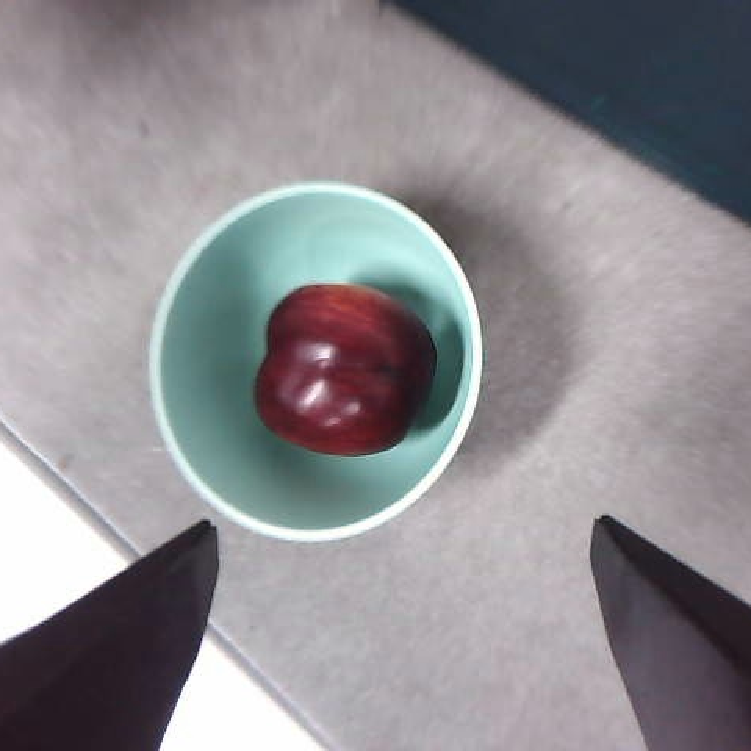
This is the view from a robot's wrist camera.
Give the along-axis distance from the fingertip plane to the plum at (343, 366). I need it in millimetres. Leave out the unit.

114

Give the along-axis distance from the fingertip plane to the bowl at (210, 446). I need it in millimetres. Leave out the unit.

134

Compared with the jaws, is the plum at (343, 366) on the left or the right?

left

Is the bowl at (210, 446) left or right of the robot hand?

left

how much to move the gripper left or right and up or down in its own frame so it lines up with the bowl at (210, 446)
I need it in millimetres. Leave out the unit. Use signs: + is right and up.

(-74, -50)

